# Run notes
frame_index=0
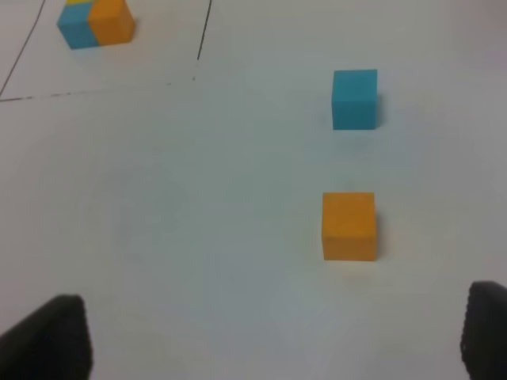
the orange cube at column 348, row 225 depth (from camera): 36.0 cm
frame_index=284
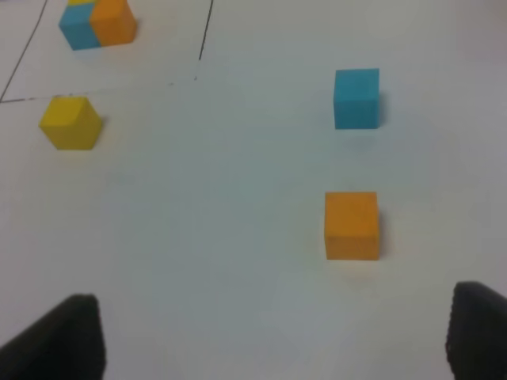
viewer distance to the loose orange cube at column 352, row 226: 35.9 cm
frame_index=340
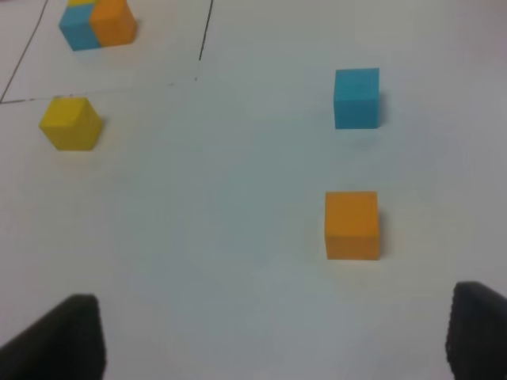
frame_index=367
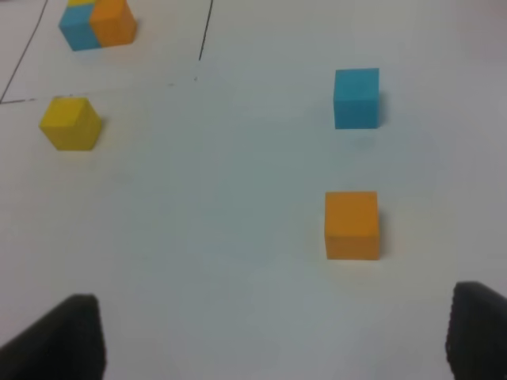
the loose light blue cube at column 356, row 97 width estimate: 4.0 cm
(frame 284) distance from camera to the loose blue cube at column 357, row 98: 43.3 cm
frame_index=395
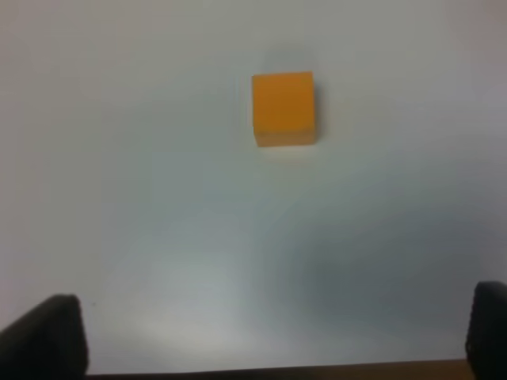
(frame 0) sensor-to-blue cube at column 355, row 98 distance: 43.4 cm
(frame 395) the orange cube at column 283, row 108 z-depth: 30.7 cm
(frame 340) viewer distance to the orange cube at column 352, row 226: 35.9 cm
